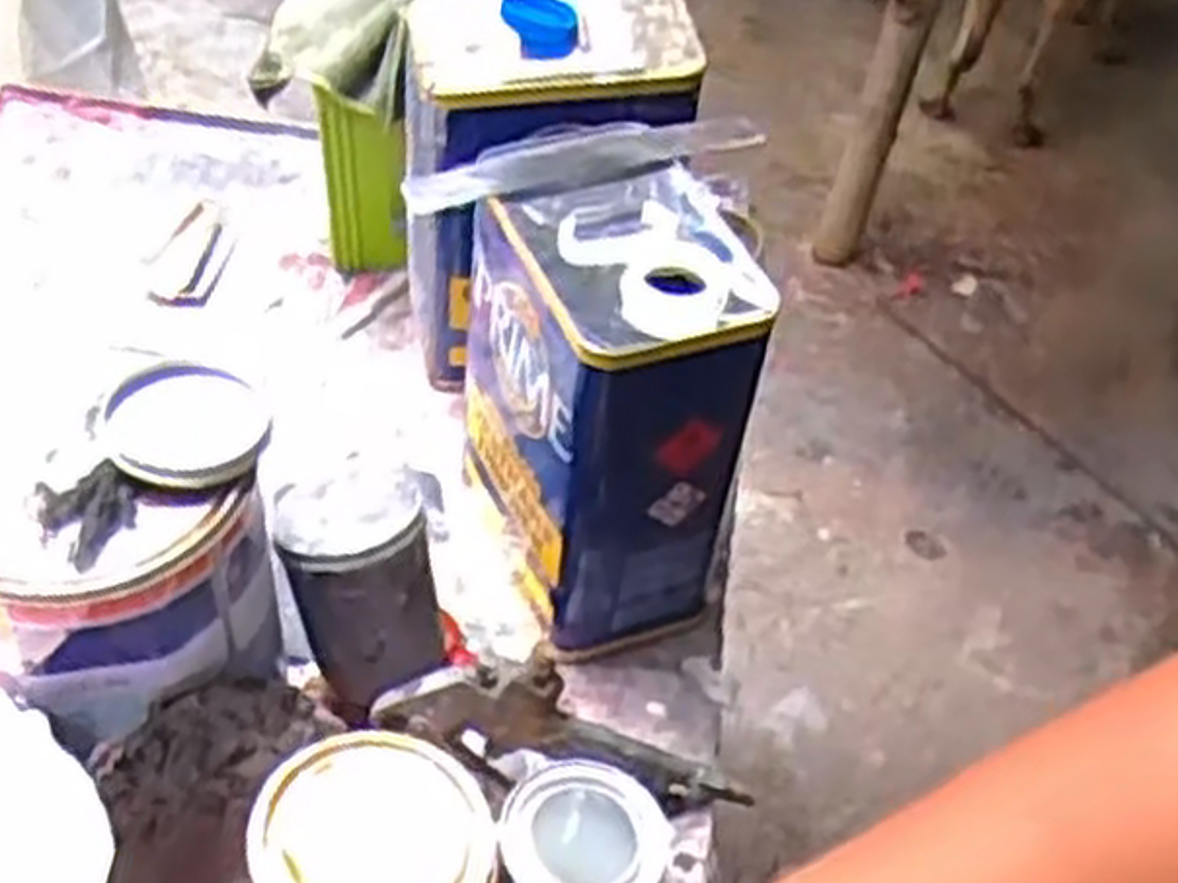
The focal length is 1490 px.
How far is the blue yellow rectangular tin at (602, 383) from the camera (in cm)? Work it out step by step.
Endpoints: (636, 176), (605, 653)
True size ≈ 26.6 cm
Size in the image = sqrt((636 - 605)^2 + (653 - 176)^2) = 478 px
Distance from the camera = focal length * true size / size in the image = 1490 * 26.6 / 478 = 82.9 cm
